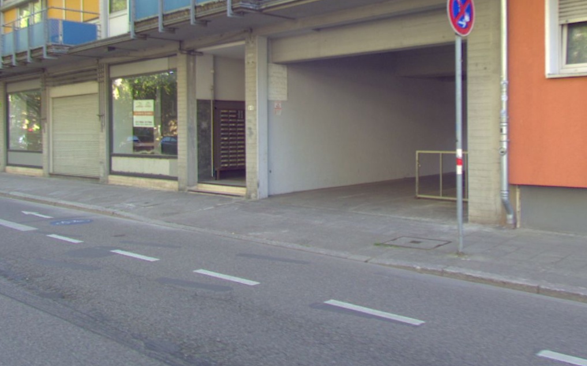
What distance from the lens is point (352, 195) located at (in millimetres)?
12331

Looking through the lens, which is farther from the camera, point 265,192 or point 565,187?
point 265,192

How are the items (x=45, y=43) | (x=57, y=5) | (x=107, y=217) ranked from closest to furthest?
(x=107, y=217) < (x=45, y=43) < (x=57, y=5)

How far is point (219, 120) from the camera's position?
14.4 metres

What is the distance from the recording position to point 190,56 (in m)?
13.7

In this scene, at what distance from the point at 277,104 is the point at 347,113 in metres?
2.40

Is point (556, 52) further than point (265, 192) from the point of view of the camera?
No

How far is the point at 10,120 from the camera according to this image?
22.5 metres

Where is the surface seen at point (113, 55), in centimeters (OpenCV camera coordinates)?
(-497, -345, 1603)

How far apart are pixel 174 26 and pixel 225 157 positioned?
12.7ft

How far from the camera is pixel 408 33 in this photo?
9818 mm

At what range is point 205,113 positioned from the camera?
46.2ft

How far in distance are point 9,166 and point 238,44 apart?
44.4 feet

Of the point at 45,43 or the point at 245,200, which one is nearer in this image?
the point at 245,200

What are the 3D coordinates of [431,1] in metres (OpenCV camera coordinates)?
(2.19, -2.79, 8.81)

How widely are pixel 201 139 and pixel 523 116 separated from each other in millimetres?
8332

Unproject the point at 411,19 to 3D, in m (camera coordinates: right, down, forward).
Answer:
(2.07, -2.77, 9.75)

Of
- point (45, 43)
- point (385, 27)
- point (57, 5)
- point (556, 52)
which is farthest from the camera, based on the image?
point (57, 5)

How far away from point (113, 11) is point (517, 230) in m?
12.9

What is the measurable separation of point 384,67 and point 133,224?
26.1ft

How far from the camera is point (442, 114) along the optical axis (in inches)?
683

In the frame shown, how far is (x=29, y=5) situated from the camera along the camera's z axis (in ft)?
66.7

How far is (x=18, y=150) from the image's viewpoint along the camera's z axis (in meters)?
22.8
